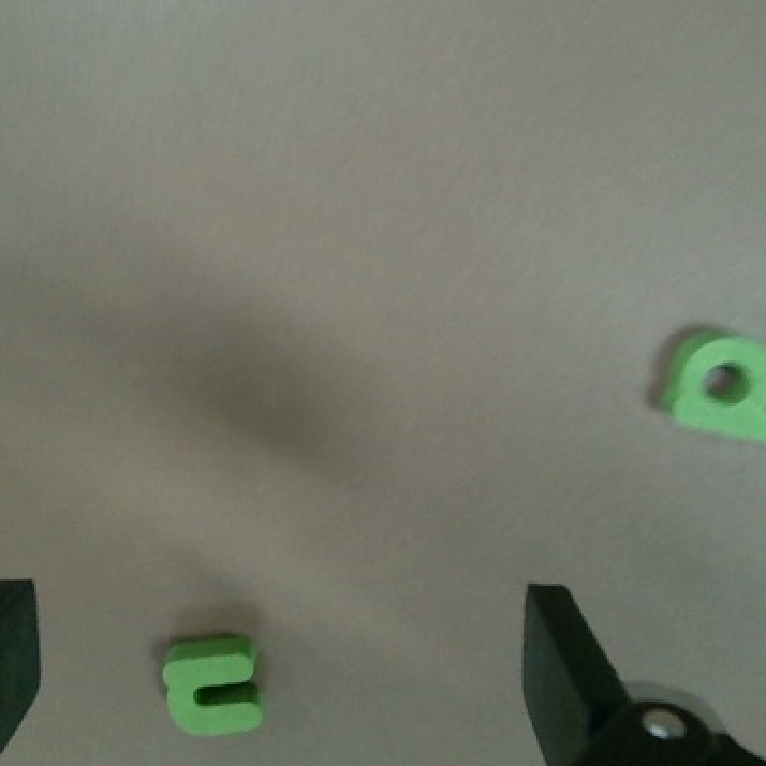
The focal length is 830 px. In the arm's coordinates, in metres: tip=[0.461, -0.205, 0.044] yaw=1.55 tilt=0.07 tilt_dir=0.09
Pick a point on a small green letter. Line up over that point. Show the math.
Small green letter: at (739, 406)
Where the gripper would land: (291, 526)
Error right in the picture ≈ 0.110 m
Error up in the picture ≈ 0.033 m
Picture right, in the arm's axes = (cos(yaw), sin(yaw)) = (cos(1.55), sin(1.55)) = (0.021, 1.000)
Picture up, in the arm's axes = (-sin(yaw), cos(yaw)) = (-1.000, 0.021)
Move = error right · picture right + error up · picture up = 0.110 · (0.021, 1.000) + 0.033 · (-1.000, 0.021) = (-0.031, 0.111) m
Target = tip + move = (0.461, -0.205) + (-0.031, 0.111) = (0.430, -0.094) m
Length of the move = √((-0.031)² + 0.111²) = 0.115 m
Lined up to begin with (within 0.02 m)? 0.115 ≥ 0.02, so no
